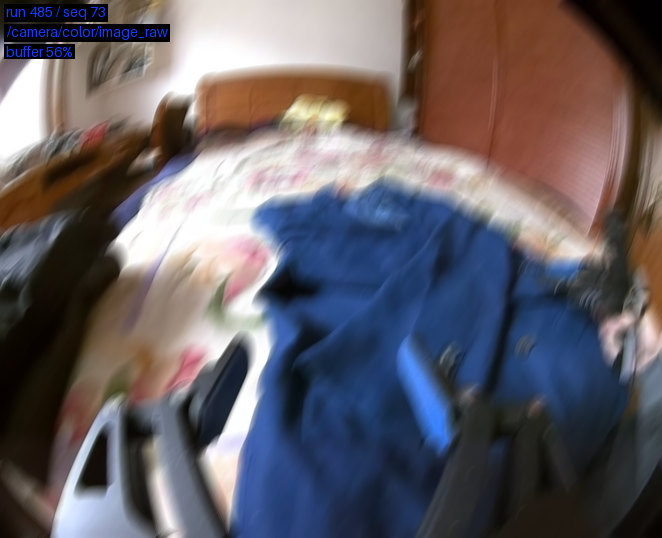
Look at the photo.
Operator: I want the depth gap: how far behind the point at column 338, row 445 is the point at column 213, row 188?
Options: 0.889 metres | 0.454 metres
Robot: 0.454 metres
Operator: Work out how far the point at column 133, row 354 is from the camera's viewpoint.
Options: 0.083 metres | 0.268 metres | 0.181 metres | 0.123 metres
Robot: 0.181 metres
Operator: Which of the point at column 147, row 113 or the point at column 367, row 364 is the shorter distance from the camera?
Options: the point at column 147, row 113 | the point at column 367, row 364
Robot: the point at column 367, row 364
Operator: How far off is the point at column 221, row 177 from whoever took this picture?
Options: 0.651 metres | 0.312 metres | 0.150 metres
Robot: 0.651 metres
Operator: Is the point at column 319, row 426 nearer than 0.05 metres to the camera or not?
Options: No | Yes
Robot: No
